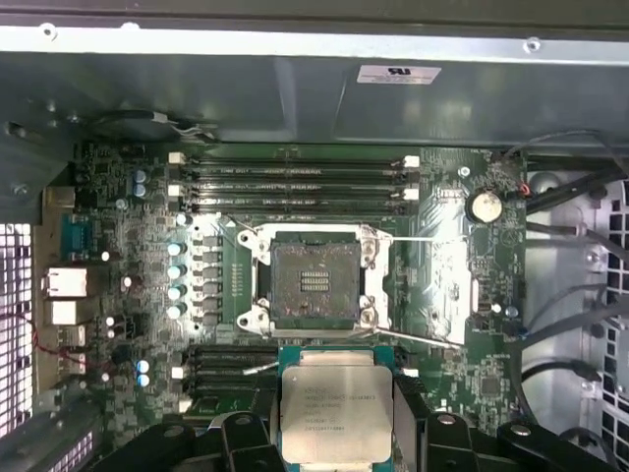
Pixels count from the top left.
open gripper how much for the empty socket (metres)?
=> approximately 0.058 meters
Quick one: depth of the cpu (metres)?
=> approximately 0.150 meters
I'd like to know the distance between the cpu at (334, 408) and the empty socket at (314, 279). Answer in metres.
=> approximately 0.117 meters
